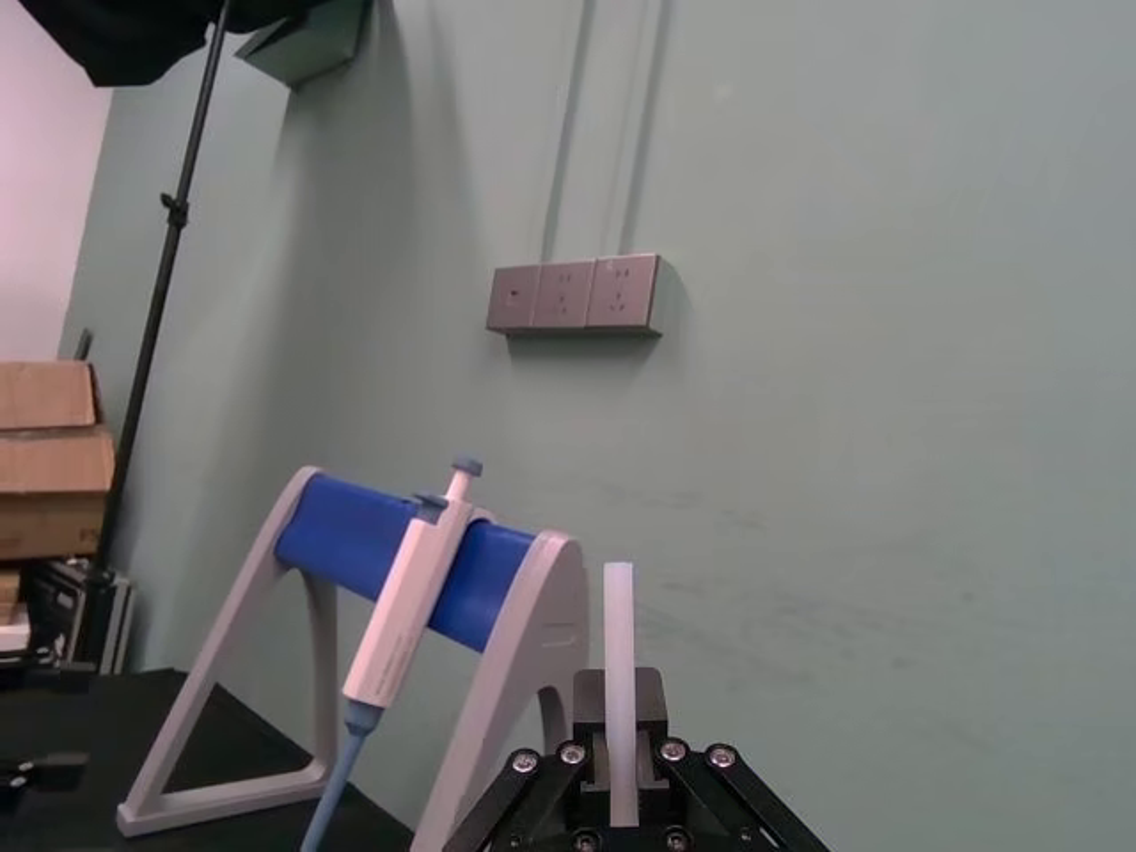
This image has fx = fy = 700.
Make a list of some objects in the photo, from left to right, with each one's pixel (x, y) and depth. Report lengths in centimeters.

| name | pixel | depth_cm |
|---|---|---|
| cardboard box | [9, 579] | 152.6 |
| cardboard box | [55, 453] | 160.2 |
| blue white pipette stand | [515, 599] | 36.3 |
| grey wall socket | [620, 295] | 82.6 |

